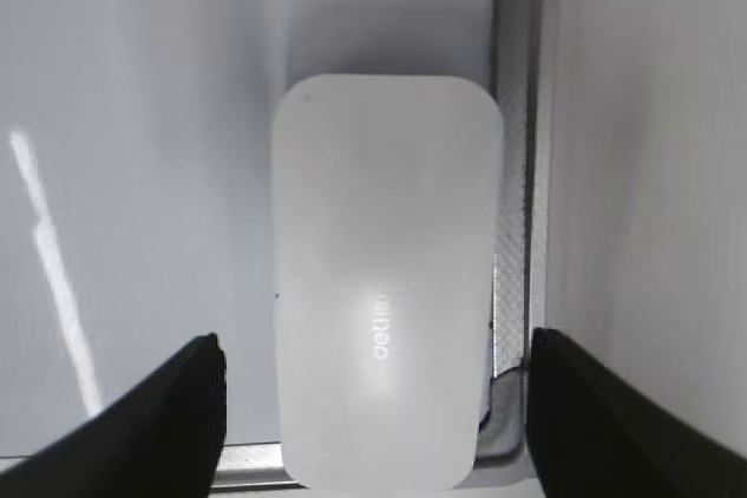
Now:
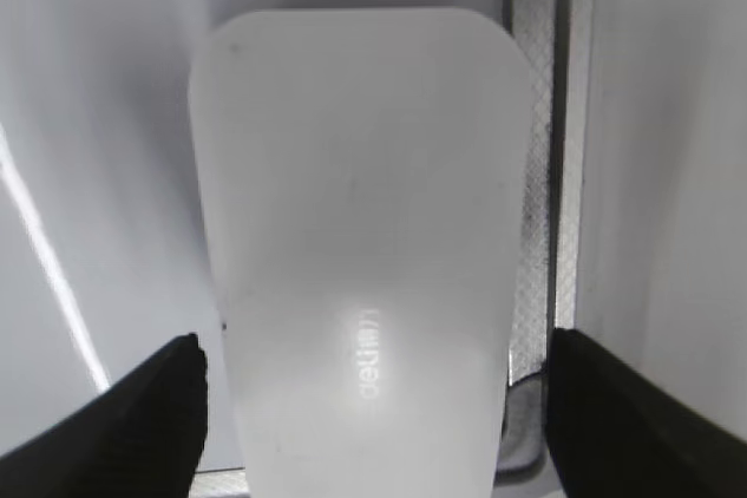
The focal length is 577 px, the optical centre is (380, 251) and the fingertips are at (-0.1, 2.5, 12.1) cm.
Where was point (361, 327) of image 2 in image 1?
[377, 301]
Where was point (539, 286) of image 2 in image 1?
[518, 292]
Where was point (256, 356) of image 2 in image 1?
[299, 323]
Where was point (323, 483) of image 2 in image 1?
[341, 436]
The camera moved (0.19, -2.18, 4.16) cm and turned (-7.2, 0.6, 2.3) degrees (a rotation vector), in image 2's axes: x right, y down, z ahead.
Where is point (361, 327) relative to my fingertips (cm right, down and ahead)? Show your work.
Match in image 1: (377, 301)
Lens distortion: small
With the camera's turn undone = (377, 301) rotated by (7.2, -0.6, -2.3) degrees = (372, 229)
Parallax in y = 229 - 327 = -98 px
Pixels from centre = 229 - 251 = -22 px
Depth = (focal length * move down - pixels from centre * move ahead) / parallax = (577 * (-2.18) - (-22) * 4.16) / (-98) = (-1257.86 - (-91.52)) / (-98) = -1166.34 / (-98) = 11.9 cm
Right of the camera = (x - centre x) * depth / focal length = (361 - 380) * 11.9 / 577 = -0.4 cm
Down from the camera = (y - centre y) * depth / focal length = (327 - 251) * 11.9 / 577 = 1.6 cm
Offset = (right, down, depth) - fingertips = (-0.4, 1.6, 11.9) - (-0.1, 2.5, 12.1) = (-0.3, -0.9, -0.2) cm
Would the fingertips close on that exact spot? yes
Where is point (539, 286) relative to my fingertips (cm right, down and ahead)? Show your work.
Match in image 1: (518, 292)
Lens distortion: small
With the camera's turn undone = (518, 292) rotated by (7.2, -0.6, -2.3) degrees = (512, 214)
Parallax in y = 214 - 286 = -72 px
Pixels from centre = 214 - 251 = -37 px
Depth = (focal length * move down - pixels from centre * move ahead) / parallax = (577 * (-2.18) - (-37) * 4.16) / (-72) = (-1257.86 - (-153.92)) / (-72) = -1103.94 / (-72) = 15.3 cm
Right of the camera = (x - centre x) * depth / focal length = (539 - 380) * 15.3 / 577 = 4.2 cm
Down from the camera = (y - centre y) * depth / focal length = (286 - 251) * 15.3 / 577 = 0.9 cm
Offset = (right, down, depth) - fingertips = (4.2, 0.9, 15.3) - (-0.1, 2.5, 12.1) = (4.3, -1.6, 3.2) cm
Would the fingertips close on that exact spot? no
